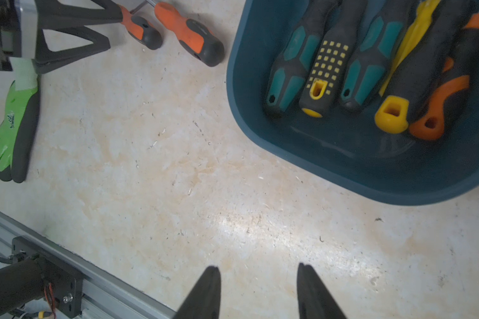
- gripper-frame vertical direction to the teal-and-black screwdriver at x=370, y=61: up
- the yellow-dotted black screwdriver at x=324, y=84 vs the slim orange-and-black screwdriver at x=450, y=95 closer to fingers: the yellow-dotted black screwdriver
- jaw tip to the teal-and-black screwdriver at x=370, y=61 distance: 144mm
